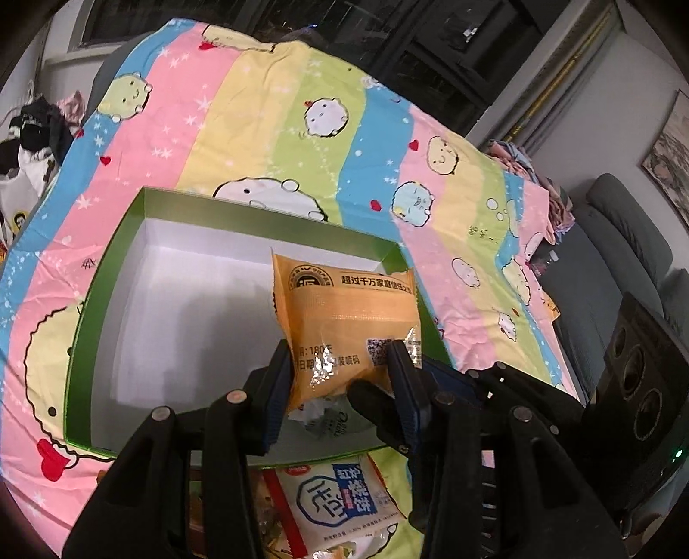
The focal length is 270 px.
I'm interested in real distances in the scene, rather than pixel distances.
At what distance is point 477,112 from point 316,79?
1248mm

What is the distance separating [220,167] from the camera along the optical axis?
317mm

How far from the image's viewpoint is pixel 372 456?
0.630ft

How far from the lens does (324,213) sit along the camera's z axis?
1.247ft

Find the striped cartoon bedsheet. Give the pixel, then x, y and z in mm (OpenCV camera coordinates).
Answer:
(267,107), at (-116, -257, 318)

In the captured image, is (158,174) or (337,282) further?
(158,174)

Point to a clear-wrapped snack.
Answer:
(321, 415)

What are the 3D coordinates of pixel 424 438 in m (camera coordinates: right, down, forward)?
(0.024, 0.048, 0.067)

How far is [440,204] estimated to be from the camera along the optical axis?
1.740 feet

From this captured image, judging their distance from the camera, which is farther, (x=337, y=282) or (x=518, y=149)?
(x=518, y=149)

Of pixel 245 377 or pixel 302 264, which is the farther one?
pixel 245 377

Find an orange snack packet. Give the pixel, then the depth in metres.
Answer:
[344, 318], 0.112 metres

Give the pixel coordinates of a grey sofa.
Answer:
(620, 257)

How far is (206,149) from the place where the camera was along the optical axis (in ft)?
0.979

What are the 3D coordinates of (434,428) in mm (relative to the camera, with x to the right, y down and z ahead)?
(27, 46, 69)

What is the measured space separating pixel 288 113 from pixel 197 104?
14.0cm

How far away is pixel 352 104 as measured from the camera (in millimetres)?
377

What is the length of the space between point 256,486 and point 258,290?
0.176 meters

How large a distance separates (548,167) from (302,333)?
161.2cm

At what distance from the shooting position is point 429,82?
37.99 inches

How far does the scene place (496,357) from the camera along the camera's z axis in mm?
366
